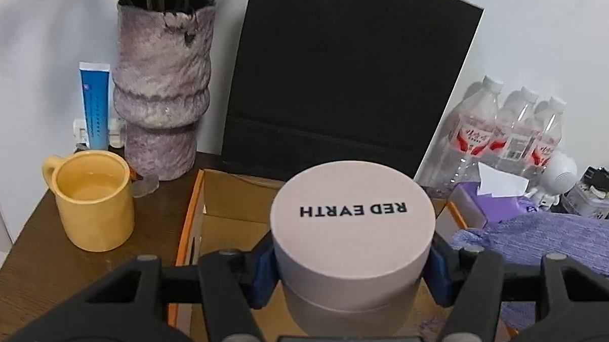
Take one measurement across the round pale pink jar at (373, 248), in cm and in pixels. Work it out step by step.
Physical span: about 4.5 cm
Opposite edges: (275, 248), (429, 248)
Span in pixels = 429 - 275 = 154 px
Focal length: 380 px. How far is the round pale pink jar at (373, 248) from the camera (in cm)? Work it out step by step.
Distance from the camera = focal length * physical span / span in pixels = 380 * 4.5 / 154 = 11.1 cm
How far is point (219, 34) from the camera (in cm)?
48.1
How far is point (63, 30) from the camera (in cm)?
44.1
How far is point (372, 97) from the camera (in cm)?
43.4
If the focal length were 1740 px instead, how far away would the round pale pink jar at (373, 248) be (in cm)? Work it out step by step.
Distance from the camera = focal length * physical span / span in pixels = 1740 * 4.5 / 154 = 50.8 cm
